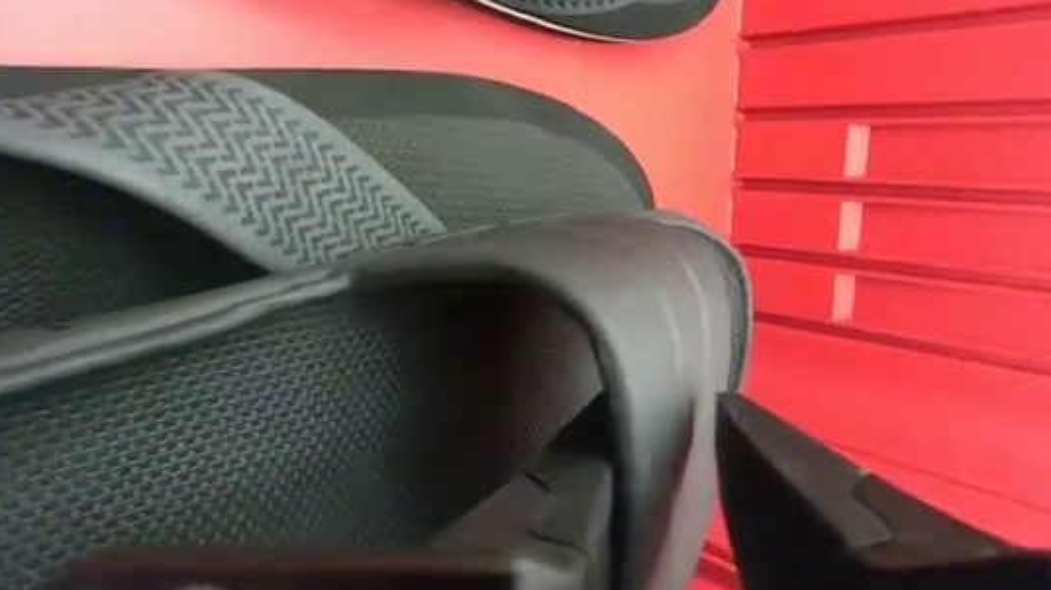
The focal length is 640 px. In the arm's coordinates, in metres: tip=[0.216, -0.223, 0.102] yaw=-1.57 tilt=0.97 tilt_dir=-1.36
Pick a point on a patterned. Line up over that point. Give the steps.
Patterned: pixel (253, 165)
Spot straight below the gripper: (505, 376)
Offset right in the picture: about -0.038 m
Offset up in the picture: about 0.042 m
Picture right, in the arm's axes = (cos(yaw), sin(yaw)) = (cos(-1.57), sin(-1.57)) = (0.001, -1.000)
Picture up, in the arm's axes = (-sin(yaw), cos(yaw)) = (1.000, 0.001)
Move = offset right * picture right + offset up * picture up = -0.038 * (0.001, -1.000) + 0.042 * (1.000, 0.001) = (0.042, 0.038) m
Goal = tip + move = (0.216, -0.223) + (0.042, 0.038) = (0.258, -0.185) m
Distance to move = sqrt(0.042^2 + 0.038^2) = 0.057 m
Lined up before moving (within 0.02 m)? 0.057 >= 0.02, so no
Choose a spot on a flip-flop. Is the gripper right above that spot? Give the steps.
Flip-flop: pixel (175, 185)
Spot straight below the gripper: (505, 376)
Offset right in the picture: about -0.051 m
Offset up in the picture: about 0.038 m
Picture right, in the arm's axes = (cos(yaw), sin(yaw)) = (cos(-1.57), sin(-1.57)) = (0.001, -1.000)
Picture up, in the arm's axes = (-sin(yaw), cos(yaw)) = (1.000, 0.001)
Move = offset right * picture right + offset up * picture up = -0.051 * (0.001, -1.000) + 0.038 * (1.000, 0.001) = (0.038, 0.051) m
Goal = tip + move = (0.216, -0.223) + (0.038, 0.051) = (0.254, -0.172) m
Distance to move = sqrt(0.038^2 + 0.051^2) = 0.064 m
Lined up (within 0.02 m)? 0.064 >= 0.02, so no
